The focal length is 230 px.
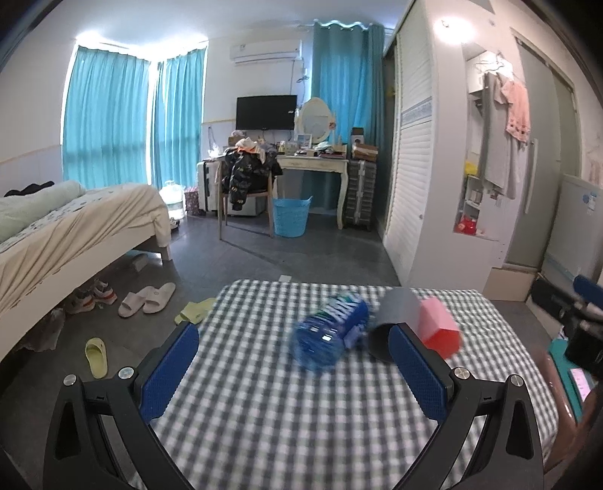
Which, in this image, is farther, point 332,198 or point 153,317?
point 332,198

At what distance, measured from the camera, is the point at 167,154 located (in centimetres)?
286.3

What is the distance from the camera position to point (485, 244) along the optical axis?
3.414 ft

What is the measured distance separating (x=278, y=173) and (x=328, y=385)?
2029 millimetres

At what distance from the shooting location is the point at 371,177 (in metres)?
2.078

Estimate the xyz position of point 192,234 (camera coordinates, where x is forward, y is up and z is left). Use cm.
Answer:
(209.1, 23.6, 97.8)

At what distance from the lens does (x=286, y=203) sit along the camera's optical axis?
6.590 feet

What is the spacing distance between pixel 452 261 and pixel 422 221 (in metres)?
0.330

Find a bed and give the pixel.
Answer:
(75,225)

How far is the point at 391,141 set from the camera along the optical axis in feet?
7.007

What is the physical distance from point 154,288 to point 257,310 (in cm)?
113.9

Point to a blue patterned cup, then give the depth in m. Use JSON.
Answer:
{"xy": [332, 330], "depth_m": 0.249}

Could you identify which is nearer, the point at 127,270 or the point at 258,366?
the point at 258,366

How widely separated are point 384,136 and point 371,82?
68.4 cm

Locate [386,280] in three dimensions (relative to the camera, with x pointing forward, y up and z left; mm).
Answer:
(1486, -149, -631)

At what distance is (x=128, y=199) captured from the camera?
3.586 ft

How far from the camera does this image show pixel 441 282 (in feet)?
3.951

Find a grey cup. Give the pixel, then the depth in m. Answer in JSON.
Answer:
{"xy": [396, 313], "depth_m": 0.279}

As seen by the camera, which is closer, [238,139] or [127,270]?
[127,270]

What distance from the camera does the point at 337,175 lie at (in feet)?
7.822

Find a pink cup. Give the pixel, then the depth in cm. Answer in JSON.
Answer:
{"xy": [439, 328], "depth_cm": 25.1}
